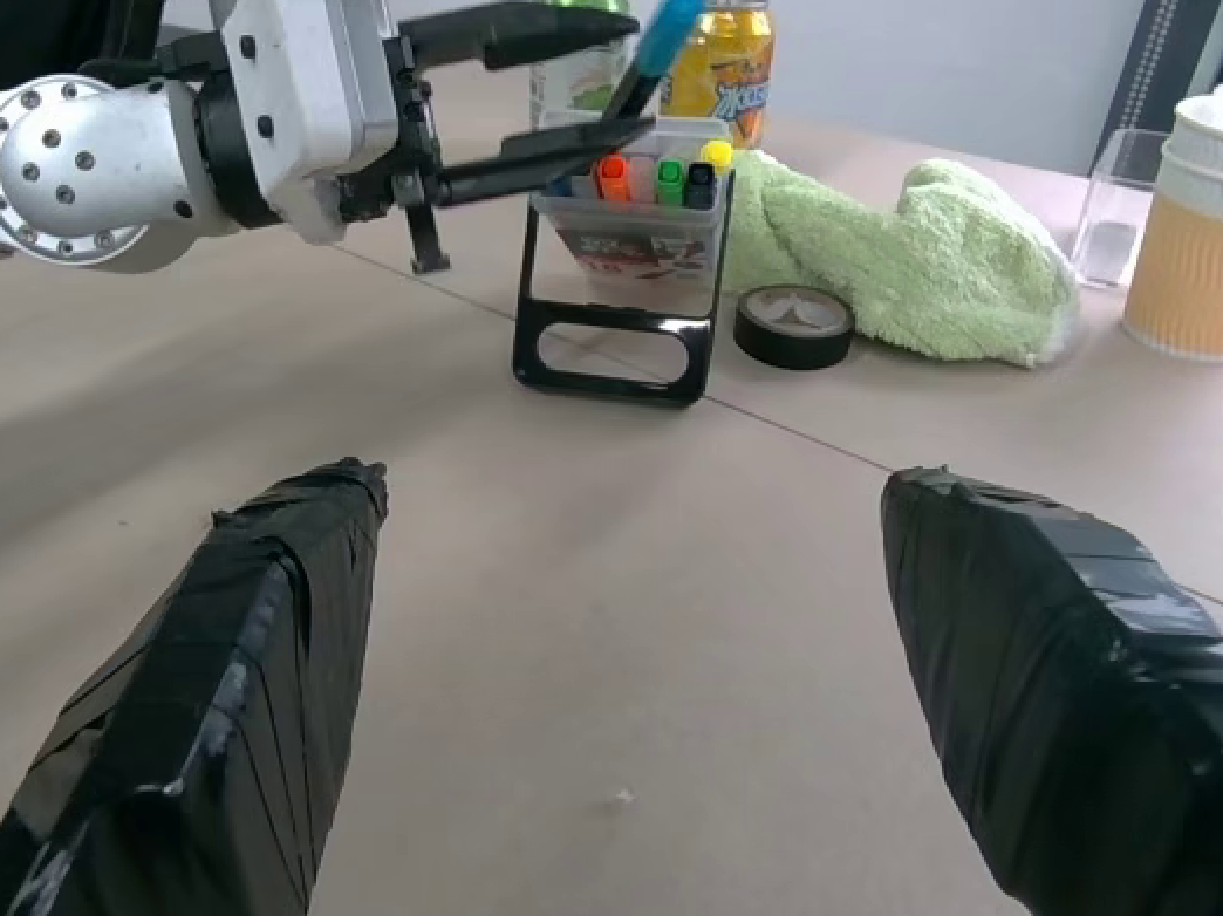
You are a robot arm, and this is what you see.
Is the black tape roll more than 10 cm wide, edge to edge? no
Along the viewing direction, how far away is the pen holder (cm)? roughly 37.3 cm
